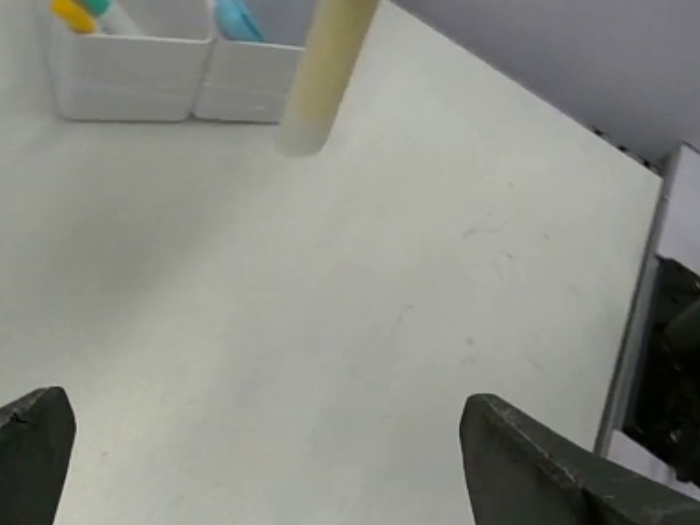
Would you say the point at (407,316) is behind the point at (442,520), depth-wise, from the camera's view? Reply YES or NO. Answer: YES
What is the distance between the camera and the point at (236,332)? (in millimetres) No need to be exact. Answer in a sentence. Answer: The distance between the camera and the point at (236,332) comes out to 427mm.
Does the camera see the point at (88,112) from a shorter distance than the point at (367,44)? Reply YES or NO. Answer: YES
